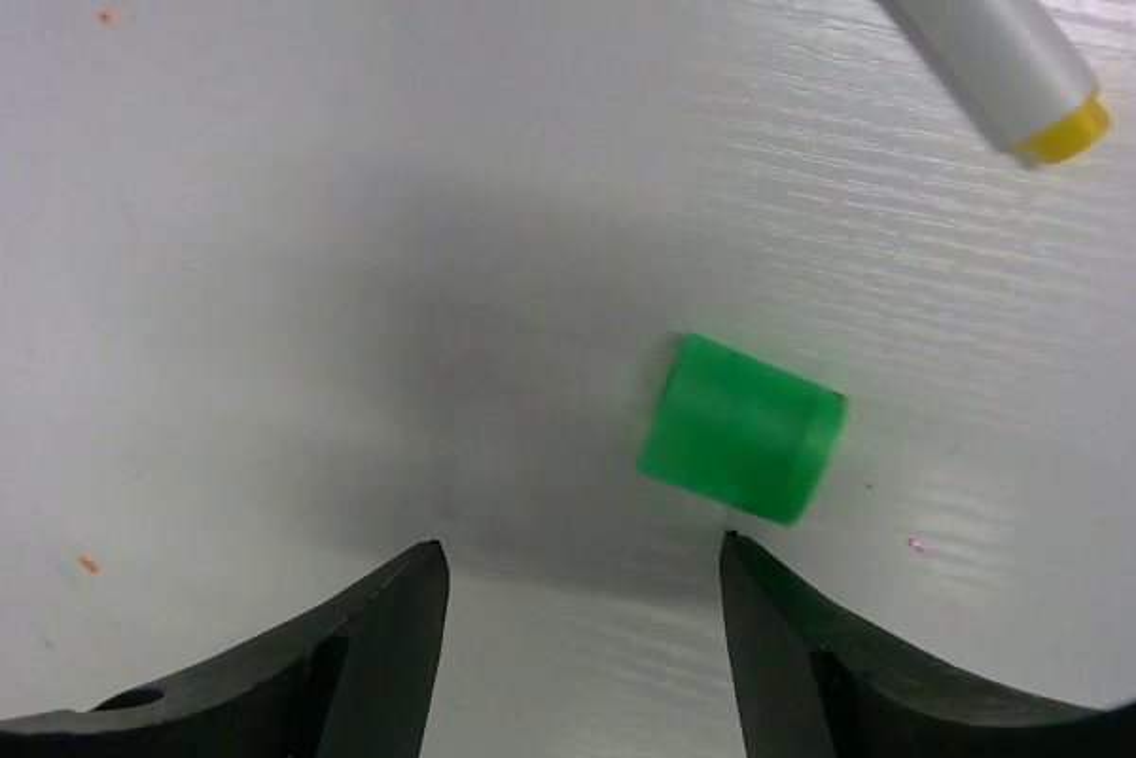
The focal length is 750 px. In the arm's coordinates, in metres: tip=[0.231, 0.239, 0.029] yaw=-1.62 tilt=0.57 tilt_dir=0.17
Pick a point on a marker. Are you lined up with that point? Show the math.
Marker: pixel (1008, 48)
Spot straight below the gripper: (587, 546)
Offset right in the image ≈ 0.067 m
Offset up in the image ≈ 0.086 m
Image right, in the arm's axes = (cos(yaw), sin(yaw)) = (cos(-1.62), sin(-1.62)) = (-0.049, -0.999)
Image up, in the arm's axes = (-sin(yaw), cos(yaw)) = (0.999, -0.049)
Move = offset right × image right + offset up × image up = 0.067 × (-0.049, -0.999) + 0.086 × (0.999, -0.049) = (0.083, -0.071) m
Goal = tip + move = (0.231, 0.239) + (0.083, -0.071) = (0.314, 0.168) m
Distance to move = √(0.083² + (-0.071)²) = 0.109 m
Lined up (within 0.02 m)? 0.109 ≥ 0.02, so no
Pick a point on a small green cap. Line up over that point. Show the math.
Small green cap: pixel (743, 434)
Spot straight below the gripper: (587, 546)
Offset right in the image ≈ 0.031 m
Offset up in the image ≈ 0.027 m
Image right, in the arm's axes = (cos(yaw), sin(yaw)) = (cos(-1.62), sin(-1.62)) = (-0.049, -0.999)
Image up, in the arm's axes = (-sin(yaw), cos(yaw)) = (0.999, -0.049)
Move = offset right × image right + offset up × image up = 0.031 × (-0.049, -0.999) + 0.027 × (0.999, -0.049) = (0.025, -0.032) m
Goal = tip + move = (0.231, 0.239) + (0.025, -0.032) = (0.256, 0.207) m
Distance to move = √(0.025² + (-0.032)²) = 0.041 m
Already lined up (within 0.02 m)? 0.041 ≥ 0.02, so no
